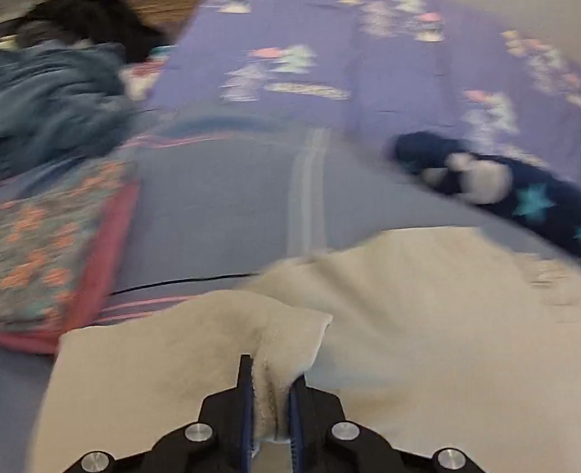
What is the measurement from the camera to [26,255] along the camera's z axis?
26.0 centimetres

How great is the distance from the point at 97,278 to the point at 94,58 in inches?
23.06

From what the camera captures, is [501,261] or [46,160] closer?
[501,261]

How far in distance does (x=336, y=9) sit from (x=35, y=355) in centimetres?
109.9

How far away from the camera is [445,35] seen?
861mm

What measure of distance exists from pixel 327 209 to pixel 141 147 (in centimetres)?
35.2

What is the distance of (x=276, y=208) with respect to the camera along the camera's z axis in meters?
0.332

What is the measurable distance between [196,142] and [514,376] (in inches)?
19.76

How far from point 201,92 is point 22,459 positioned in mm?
748

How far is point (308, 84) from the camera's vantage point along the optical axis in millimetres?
753

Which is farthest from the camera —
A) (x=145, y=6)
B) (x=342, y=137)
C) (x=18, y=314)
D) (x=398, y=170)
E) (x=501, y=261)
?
(x=145, y=6)

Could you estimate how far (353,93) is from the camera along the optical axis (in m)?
0.738

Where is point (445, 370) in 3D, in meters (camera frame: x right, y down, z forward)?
(0.098, 0.080, 0.188)

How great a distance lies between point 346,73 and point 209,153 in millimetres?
501

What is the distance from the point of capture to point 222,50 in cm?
83.3

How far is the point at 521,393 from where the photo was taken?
0.591 feet

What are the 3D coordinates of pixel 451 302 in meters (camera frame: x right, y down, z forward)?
(0.123, 0.047, 0.238)

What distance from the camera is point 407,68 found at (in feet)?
2.650

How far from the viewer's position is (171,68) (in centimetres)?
79.2

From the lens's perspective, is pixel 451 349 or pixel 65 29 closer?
pixel 451 349

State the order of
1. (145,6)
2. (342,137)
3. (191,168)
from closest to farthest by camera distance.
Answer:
(191,168)
(342,137)
(145,6)

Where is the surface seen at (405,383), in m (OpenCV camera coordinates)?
(0.067, 0.082, 0.175)

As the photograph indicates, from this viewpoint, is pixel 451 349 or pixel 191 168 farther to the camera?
pixel 191 168
